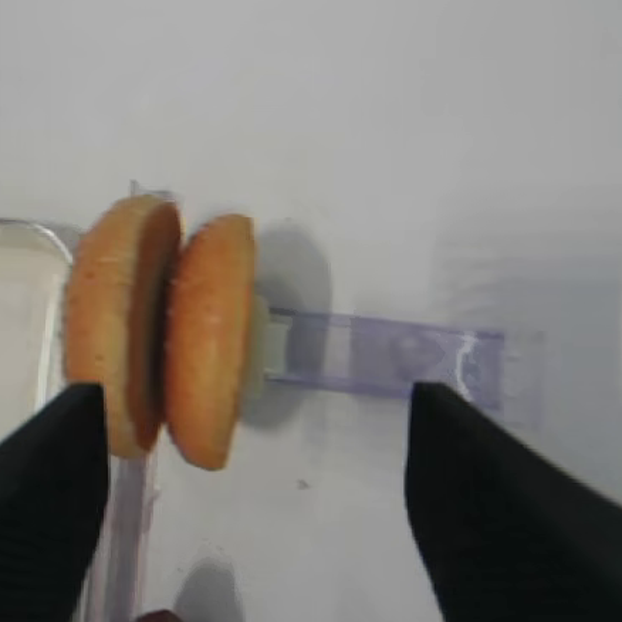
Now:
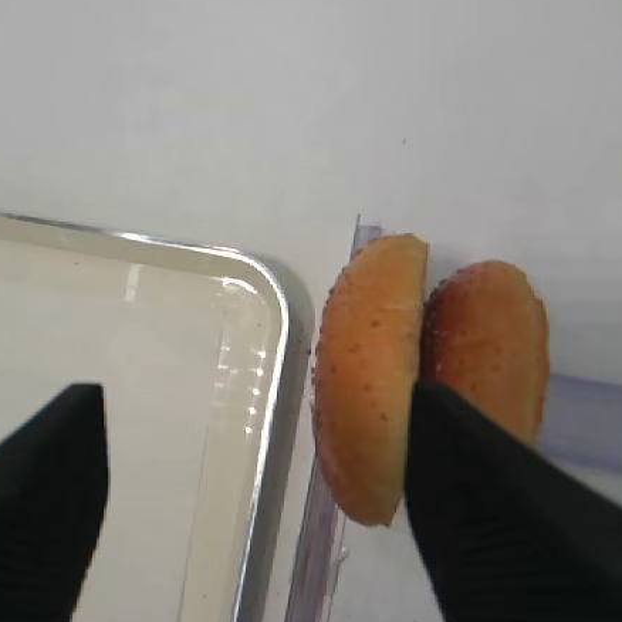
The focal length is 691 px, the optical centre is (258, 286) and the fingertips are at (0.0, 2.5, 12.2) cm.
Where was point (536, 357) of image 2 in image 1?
[242, 296]
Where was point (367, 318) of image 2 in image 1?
[84, 271]
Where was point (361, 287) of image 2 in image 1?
[88, 244]
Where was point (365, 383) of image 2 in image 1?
[83, 329]
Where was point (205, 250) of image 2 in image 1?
out of view
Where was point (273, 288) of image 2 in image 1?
[65, 255]
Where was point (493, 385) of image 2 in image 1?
[205, 323]
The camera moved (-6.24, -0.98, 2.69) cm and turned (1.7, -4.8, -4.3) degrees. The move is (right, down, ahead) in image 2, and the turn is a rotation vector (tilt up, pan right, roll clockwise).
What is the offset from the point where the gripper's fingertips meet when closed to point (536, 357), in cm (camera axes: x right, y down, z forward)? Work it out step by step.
Match in image 1: (242, 296)
Lens distortion: small
Corrected for the turn = (242, 296) rotated by (-1.7, 4.8, 4.3) degrees = (298, 317)
Disparity in x = 298 − 536 = -238 px
Pixels from centre = 298 − 258 = 40 px
Depth = (focal length × move right − pixels from centre × move ahead) / disparity = (691 × (-6.24) − 40 × 2.69) / (-238) = (-4311.84 − 107.6) / (-238) = -4419.44 / (-238) = 18.6 cm
Right of the camera = (x − centre x) × depth / focal length = (536 − 258) × 18.6 / 691 = 7.5 cm
Down from the camera = (y − centre y) × depth / focal length = (357 − 286) × 18.6 / 691 = 1.9 cm
Offset = (right, down, depth) − fingertips = (7.5, 1.9, 18.6) − (0.0, 2.5, 12.2) = (7.5, -0.6, 6.4) cm
Between the fingers? no
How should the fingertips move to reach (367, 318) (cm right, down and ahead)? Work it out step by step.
Match in image 1: (84, 271)
Lens distortion: small
Corrected for the turn = (84, 271) rotated by (-1.7, 4.8, 4.3) degrees = (145, 281)
Disparity in x = 145 − 367 = -222 px
Pixels from centre = 145 − 258 = -113 px
Depth = (focal length × move right − pixels from centre × move ahead) / disparity = (691 × (-6.24) − (-113) × 2.69) / (-222) = (-4311.84 − (-303.97)) / (-222) = -4007.87 / (-222) = 18.1 cm
Right of the camera = (x − centre x) × depth / focal length = (367 − 258) × 18.1 / 691 = 2.9 cm
Down from the camera = (y − centre y) × depth / focal length = (318 − 286) × 18.1 / 691 = 0.8 cm
Offset = (right, down, depth) − fingertips = (2.9, 0.8, 18.1) − (0.0, 2.5, 12.2) = (2.9, -1.7, 5.9) cm
Between the fingers? no
